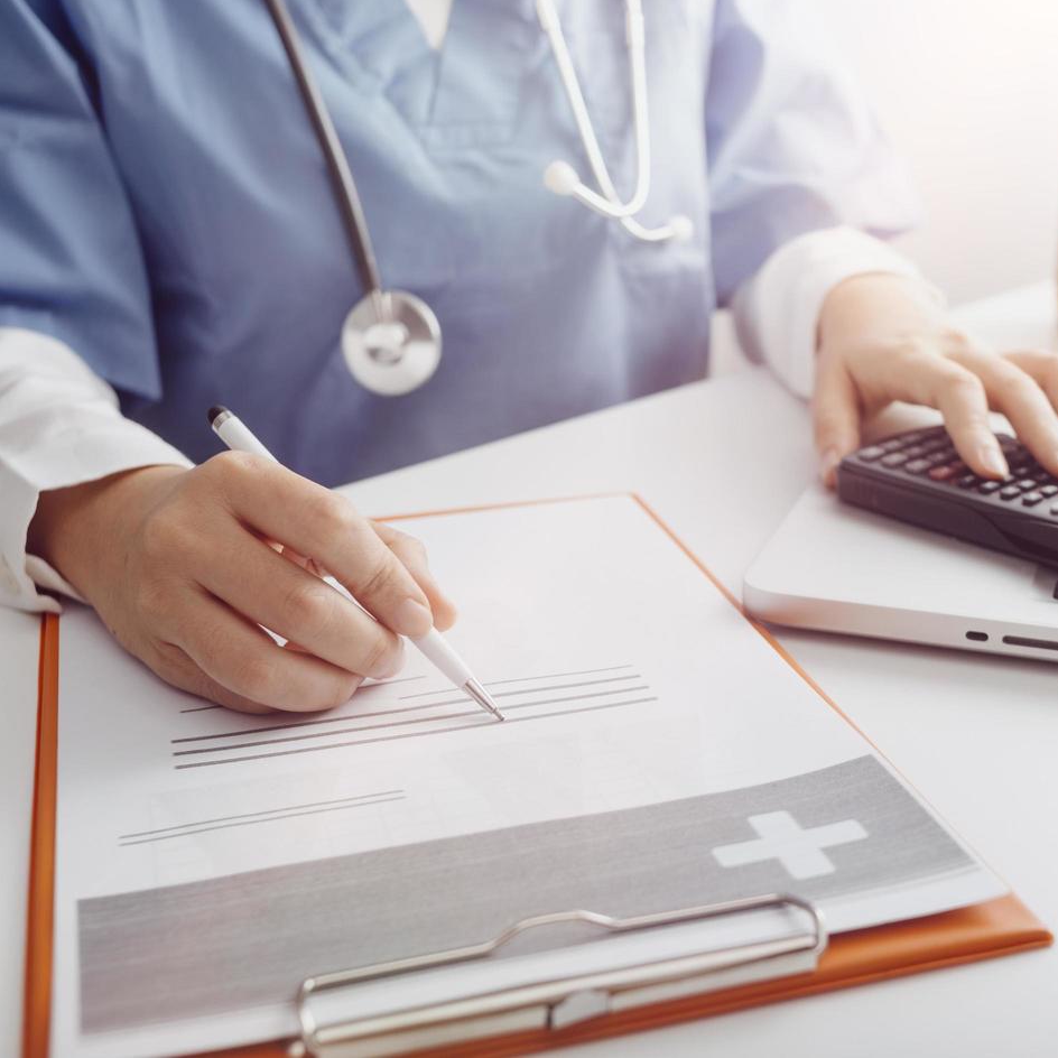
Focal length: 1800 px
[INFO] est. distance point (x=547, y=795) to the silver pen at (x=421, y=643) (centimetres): 7
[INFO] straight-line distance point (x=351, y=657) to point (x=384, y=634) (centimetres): 1
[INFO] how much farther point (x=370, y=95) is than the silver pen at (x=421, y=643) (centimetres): 22
